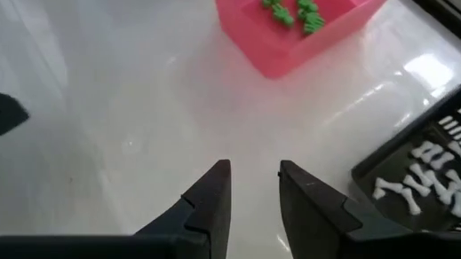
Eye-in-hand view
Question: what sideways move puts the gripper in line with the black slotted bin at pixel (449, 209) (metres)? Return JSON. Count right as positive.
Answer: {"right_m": 0.197}

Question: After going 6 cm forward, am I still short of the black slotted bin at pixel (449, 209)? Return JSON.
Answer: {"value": true}

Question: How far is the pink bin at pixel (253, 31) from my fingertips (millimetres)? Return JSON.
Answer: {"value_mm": 211}

